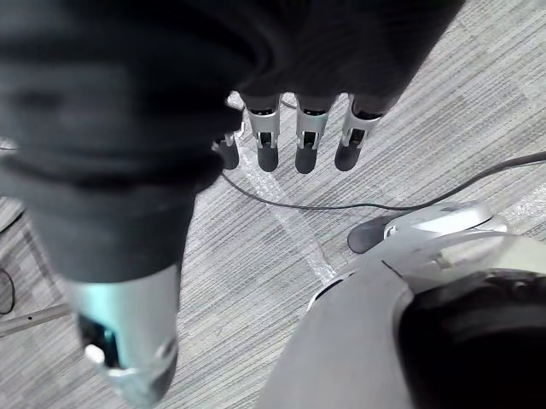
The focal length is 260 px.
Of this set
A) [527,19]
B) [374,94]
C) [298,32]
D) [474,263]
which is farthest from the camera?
[527,19]

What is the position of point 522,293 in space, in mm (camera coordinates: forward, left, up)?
(99, -100, -31)

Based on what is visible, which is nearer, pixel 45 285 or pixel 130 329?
pixel 130 329

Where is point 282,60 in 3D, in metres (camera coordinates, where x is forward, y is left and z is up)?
(0.067, -0.004, 0.040)

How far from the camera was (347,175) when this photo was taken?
0.611 metres

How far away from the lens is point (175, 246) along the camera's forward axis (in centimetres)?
6.9

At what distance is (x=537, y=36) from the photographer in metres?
0.511

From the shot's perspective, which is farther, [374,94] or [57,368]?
[57,368]

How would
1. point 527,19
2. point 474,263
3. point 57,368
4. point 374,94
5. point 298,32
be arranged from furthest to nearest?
1. point 57,368
2. point 527,19
3. point 474,263
4. point 374,94
5. point 298,32

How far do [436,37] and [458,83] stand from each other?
2.123 ft

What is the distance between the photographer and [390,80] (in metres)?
0.081

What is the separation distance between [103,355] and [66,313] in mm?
1008

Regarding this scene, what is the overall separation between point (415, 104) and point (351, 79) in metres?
0.612

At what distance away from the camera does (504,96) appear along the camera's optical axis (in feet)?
1.731

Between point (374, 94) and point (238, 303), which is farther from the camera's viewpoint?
point (238, 303)

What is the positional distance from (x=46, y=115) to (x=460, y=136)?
0.690 m

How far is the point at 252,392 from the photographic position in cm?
66.9

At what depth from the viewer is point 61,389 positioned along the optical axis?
850 millimetres

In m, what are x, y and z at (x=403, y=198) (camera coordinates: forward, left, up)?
(0.578, -0.306, 0.035)

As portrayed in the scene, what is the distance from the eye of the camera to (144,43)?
0.042 meters

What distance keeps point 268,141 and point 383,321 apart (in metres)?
0.116

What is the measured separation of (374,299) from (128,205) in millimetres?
116

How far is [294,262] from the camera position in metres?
0.650
